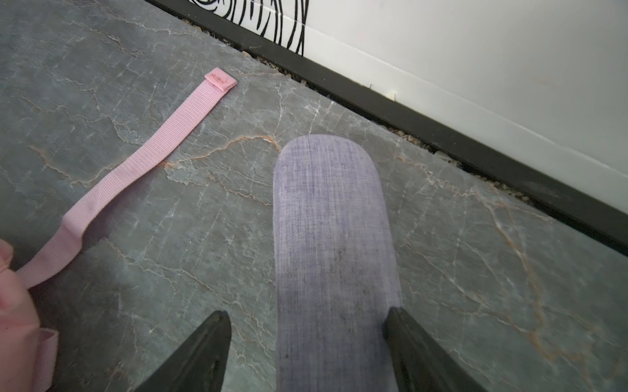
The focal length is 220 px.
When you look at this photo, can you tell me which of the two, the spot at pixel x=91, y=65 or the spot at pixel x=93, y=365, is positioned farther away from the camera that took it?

The spot at pixel x=91, y=65

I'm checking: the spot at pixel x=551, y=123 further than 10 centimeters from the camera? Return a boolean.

True

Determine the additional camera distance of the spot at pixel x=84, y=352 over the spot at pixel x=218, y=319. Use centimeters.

5.3 centimeters

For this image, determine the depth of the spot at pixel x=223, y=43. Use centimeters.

21.0 centimeters

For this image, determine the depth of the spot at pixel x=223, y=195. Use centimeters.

16.1 centimeters

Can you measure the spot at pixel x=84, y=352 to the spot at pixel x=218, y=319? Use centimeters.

12.8 centimeters

